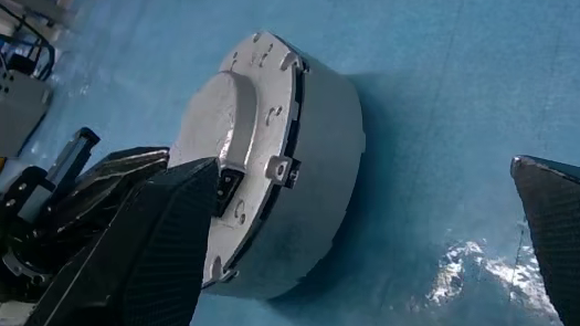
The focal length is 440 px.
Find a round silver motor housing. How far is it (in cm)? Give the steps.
Pixel: (280, 117)
Endpoints: (214, 293), (307, 55)
Size in pixels = √((307 − 214)² + (293 − 55)²) = 256 px
True size ≈ 8.2 cm
Depth = focal length × true size ÷ size in pixels = 440 × 8.2 ÷ 256 = 14.1 cm
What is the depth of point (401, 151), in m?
0.153
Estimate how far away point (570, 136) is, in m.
0.115
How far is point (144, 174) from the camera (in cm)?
18.8
